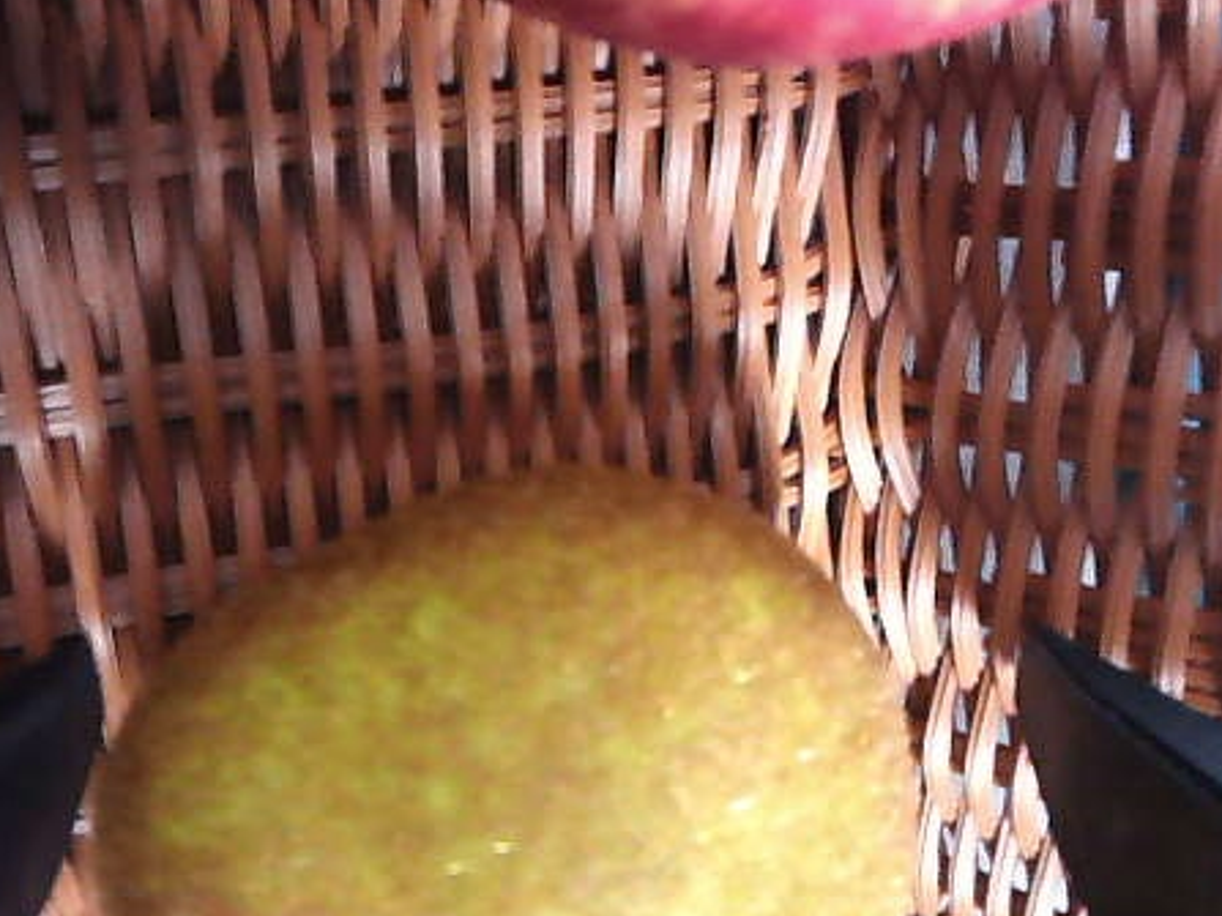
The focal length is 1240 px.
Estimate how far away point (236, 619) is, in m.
0.106
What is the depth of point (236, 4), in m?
0.117
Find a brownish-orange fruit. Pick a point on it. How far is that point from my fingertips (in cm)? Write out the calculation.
Where the fingertips would meet: pixel (574, 671), depth ≈ 12.3 cm
Brownish-orange fruit: pixel (504, 766), depth ≈ 10.0 cm
Ahead = object depth − fingertip depth = 10.0 − 12.3 = -2.3 cm
Right of the fingertips ≈ -0.6 cm
Down from the fingertips ≈ 0.2 cm
Straight-line distance = √(ahead² + right² + down²) = √((-2.3)² + (-0.6)² + 0.2²) = 2.4 cm
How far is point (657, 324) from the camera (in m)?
0.136
